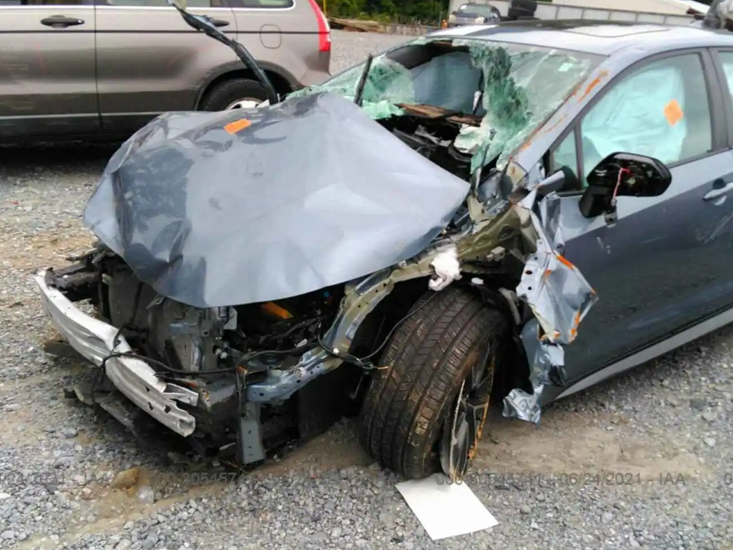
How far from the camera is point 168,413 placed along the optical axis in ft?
8.70

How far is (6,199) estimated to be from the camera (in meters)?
5.67

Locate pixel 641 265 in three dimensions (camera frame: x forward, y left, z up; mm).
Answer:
(3163, -1094, 40)

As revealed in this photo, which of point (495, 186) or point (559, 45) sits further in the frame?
point (559, 45)

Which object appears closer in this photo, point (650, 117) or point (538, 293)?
point (538, 293)

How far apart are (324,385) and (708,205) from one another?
1.80 metres

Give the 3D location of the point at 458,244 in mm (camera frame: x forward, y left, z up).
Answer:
(2792, -319, 105)

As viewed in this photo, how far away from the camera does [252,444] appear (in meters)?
2.75

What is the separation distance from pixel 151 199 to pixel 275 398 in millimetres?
979

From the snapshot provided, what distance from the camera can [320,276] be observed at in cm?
263

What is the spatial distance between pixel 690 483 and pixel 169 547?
6.37ft

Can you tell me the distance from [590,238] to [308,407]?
120 cm

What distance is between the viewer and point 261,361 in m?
2.72

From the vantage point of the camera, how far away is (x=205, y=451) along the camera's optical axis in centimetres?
280

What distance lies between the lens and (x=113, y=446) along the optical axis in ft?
10.3

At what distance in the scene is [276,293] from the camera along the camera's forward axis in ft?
8.52

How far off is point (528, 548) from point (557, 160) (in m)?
1.40

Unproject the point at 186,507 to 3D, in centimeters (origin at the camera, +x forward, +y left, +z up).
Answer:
(283, 61, -79)

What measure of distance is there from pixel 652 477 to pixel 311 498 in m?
1.34

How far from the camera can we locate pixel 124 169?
11.2 feet
